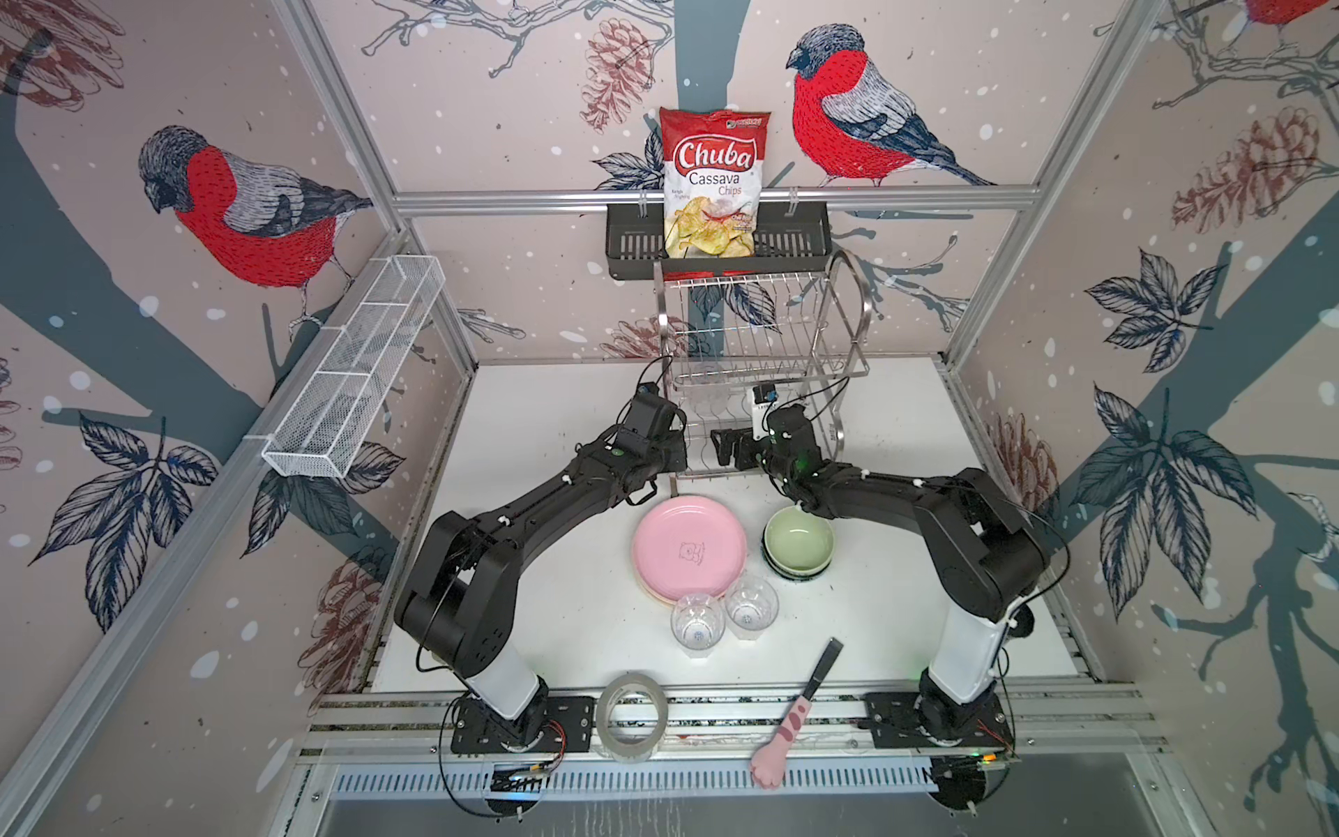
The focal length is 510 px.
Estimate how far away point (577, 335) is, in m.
1.228
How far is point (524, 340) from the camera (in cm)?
123.4
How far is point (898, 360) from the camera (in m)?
1.246
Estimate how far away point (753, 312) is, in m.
1.192
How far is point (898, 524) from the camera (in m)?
0.594
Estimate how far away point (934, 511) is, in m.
0.511
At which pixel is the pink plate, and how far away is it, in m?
(686, 545), 0.908 m
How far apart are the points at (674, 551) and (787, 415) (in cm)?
32.9
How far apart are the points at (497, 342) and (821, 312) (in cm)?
77.1
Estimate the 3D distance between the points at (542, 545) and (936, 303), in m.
1.047
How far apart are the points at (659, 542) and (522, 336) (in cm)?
62.1
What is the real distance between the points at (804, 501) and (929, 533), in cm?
22.0
